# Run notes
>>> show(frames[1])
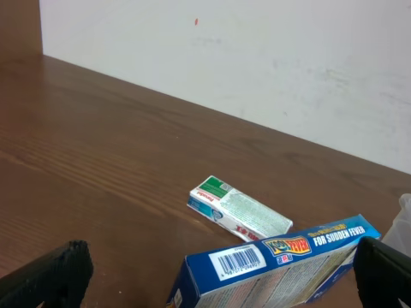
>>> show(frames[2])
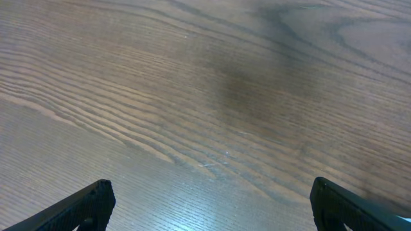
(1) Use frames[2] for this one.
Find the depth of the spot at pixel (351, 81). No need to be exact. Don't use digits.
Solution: two hundred seventy-nine millimetres
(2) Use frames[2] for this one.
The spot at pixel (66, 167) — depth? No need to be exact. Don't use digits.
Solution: two hundred ninety-eight millimetres
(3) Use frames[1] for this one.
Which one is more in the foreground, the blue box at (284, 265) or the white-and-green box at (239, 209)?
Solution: the blue box
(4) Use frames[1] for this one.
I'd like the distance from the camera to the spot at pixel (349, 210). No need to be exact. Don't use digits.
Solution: four hundred twenty-one millimetres
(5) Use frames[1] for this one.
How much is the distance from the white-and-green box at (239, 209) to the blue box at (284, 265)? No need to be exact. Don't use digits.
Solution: one hundred forty-eight millimetres
